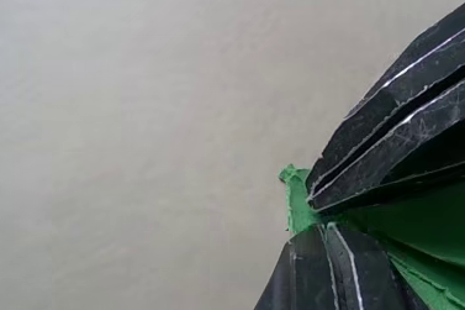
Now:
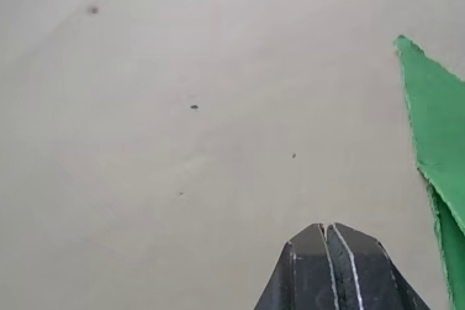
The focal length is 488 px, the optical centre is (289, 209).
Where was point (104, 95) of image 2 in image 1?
out of view
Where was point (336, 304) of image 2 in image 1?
on the gripper
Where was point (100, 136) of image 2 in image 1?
out of view
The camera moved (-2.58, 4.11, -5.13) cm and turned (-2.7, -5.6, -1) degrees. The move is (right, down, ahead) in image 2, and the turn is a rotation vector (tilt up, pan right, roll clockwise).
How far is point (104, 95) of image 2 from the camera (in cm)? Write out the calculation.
Match in image 1: out of view, so can't triangulate
Estimated depth ≈ 14.6 cm
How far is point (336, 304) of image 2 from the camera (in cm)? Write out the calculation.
Match in image 1: it moves with the camera, so can't triangulate
Estimated depth ≈ 6.7 cm
